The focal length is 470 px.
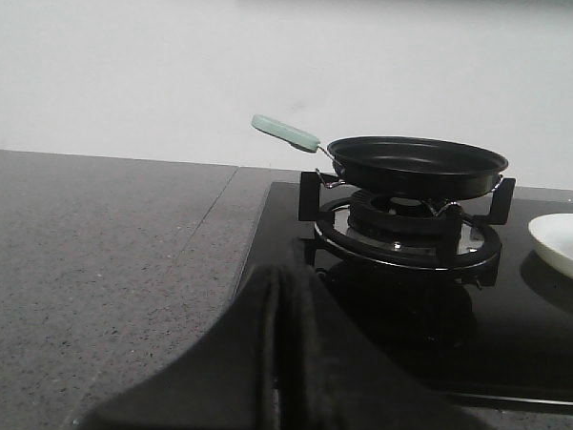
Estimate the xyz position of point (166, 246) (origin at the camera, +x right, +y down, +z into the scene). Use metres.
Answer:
(-0.110, 0.029, 0.431)

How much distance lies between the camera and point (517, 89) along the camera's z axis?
0.689m

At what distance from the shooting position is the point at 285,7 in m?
0.662

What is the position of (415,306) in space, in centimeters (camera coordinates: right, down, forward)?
(9.3, 6.6, 34.2)

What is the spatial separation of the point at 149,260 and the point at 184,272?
0.039 m

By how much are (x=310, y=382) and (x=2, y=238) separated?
441 mm

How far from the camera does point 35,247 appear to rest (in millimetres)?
415

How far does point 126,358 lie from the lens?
276 millimetres

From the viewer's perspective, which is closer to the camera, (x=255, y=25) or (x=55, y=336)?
(x=55, y=336)

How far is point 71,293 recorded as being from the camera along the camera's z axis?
343 mm

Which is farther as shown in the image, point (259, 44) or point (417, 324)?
point (259, 44)

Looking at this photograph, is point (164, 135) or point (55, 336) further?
point (164, 135)

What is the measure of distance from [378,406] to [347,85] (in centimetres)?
67.6

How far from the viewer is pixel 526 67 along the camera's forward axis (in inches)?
26.69

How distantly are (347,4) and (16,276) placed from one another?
54.1 centimetres

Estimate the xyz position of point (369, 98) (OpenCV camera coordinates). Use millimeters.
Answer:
(126, -177, 703)

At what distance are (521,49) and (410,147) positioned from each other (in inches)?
11.83

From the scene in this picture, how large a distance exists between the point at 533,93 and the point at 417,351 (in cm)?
55.7

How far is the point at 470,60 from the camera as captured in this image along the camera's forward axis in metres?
0.677

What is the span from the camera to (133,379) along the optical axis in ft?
0.851

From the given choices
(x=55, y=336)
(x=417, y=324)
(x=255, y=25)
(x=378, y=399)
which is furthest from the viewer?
(x=255, y=25)

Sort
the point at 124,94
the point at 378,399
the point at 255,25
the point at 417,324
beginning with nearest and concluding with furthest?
the point at 378,399, the point at 417,324, the point at 255,25, the point at 124,94

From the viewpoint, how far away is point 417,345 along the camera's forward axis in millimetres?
297
